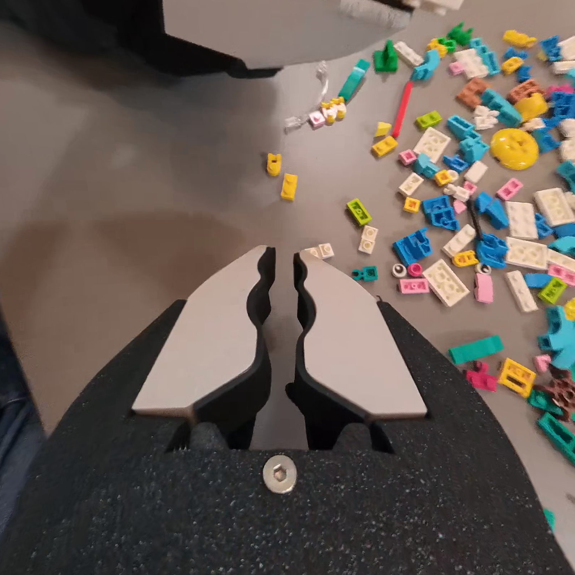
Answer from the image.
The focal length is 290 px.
Q1. between the point at (x=153, y=84) and the point at (x=118, y=478) which is further from camera
Tell me briefly.
A1. It would be the point at (x=153, y=84).

Q2. What depth does the camera see the point at (x=149, y=361) at? (Unit: inches) Tell me briefly.
A2. 2.9 inches from the camera.

Q3. Is the point at (x=302, y=280) or the point at (x=256, y=210) the nearer one? Tell me briefly.
A3. The point at (x=302, y=280) is nearer the lens.

